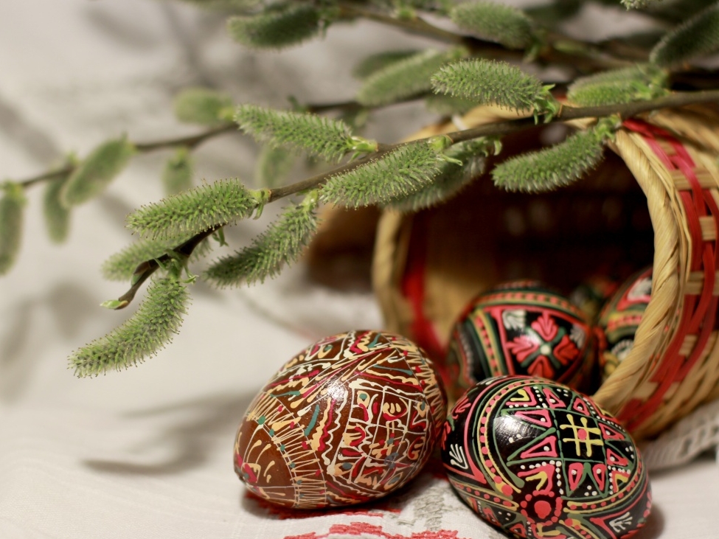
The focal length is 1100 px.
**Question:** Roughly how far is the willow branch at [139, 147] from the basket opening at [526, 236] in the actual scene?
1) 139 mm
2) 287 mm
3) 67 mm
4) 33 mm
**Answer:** 1)

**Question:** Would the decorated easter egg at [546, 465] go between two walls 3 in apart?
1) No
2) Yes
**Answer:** 2)

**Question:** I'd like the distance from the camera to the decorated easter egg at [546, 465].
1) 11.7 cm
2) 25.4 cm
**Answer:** 2)

